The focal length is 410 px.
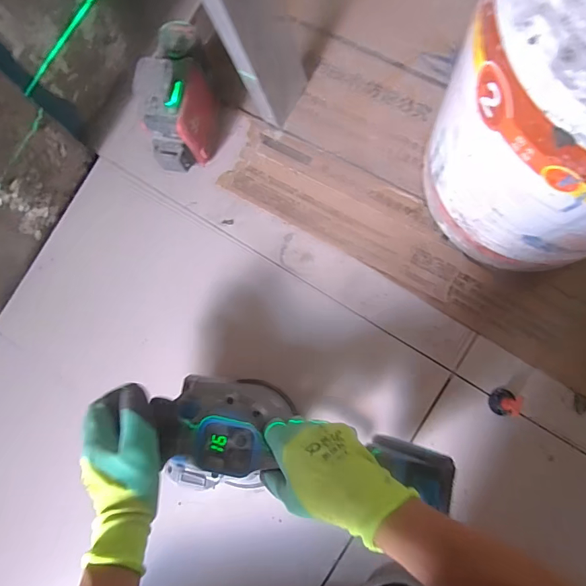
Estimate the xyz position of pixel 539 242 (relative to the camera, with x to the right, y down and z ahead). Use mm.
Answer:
(251, -50, 412)

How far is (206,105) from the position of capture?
545mm

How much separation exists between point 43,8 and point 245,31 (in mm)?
231

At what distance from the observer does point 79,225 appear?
1.949ft

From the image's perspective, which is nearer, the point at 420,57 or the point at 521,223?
the point at 521,223

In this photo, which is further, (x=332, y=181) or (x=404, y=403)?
(x=332, y=181)

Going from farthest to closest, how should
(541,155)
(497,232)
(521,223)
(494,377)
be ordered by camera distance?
(494,377)
(497,232)
(521,223)
(541,155)

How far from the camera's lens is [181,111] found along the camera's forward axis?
19.75 inches

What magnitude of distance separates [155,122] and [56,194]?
189 mm

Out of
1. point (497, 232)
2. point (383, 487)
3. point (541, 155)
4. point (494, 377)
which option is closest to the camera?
point (541, 155)

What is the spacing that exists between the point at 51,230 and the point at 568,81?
2.025 feet

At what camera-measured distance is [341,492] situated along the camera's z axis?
0.343 m

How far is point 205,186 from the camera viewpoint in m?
0.592

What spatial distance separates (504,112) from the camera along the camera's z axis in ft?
1.037

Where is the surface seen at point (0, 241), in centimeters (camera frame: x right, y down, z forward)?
(-37.5, -6.3, 54.6)

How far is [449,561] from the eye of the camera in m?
0.283

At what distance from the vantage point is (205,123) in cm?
55.3

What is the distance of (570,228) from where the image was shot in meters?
0.361

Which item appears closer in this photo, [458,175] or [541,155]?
[541,155]

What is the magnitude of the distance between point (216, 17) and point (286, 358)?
14.79 inches

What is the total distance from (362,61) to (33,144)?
1.430ft

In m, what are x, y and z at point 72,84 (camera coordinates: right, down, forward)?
(-0.282, -0.265, 0.563)

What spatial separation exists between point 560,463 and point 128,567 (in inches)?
19.06
